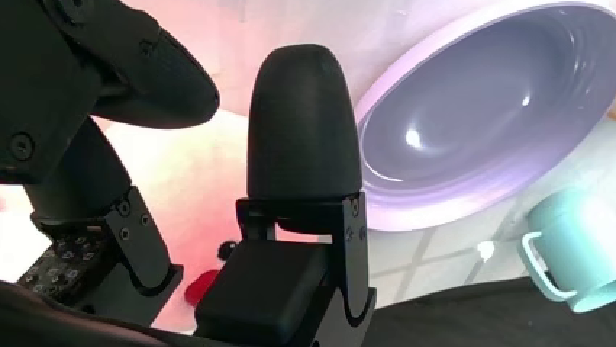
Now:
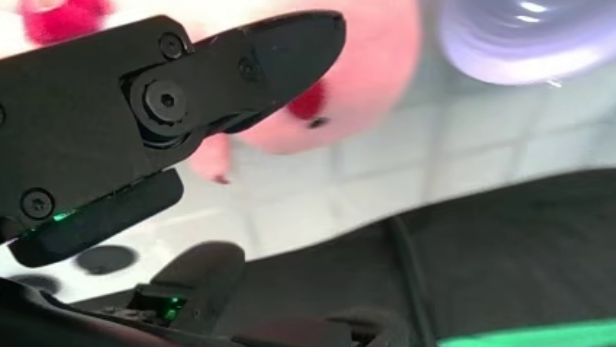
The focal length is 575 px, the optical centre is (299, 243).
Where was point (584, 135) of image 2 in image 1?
[466, 258]
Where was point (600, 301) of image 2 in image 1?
out of view
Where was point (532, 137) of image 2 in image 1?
[420, 263]
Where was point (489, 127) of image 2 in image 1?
[381, 258]
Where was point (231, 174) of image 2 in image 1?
hidden
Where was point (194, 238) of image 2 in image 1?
out of view
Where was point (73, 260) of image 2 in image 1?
out of view
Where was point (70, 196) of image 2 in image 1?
on the gripper
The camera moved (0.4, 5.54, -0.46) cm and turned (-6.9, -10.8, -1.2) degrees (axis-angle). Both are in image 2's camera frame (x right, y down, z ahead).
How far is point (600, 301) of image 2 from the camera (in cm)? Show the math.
In image 1: out of view, so can't triangulate
Depth by eye ≈ 90.5 cm
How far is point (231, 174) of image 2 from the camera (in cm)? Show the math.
In image 1: hidden, so can't triangulate
Depth by eye ≈ 46.4 cm
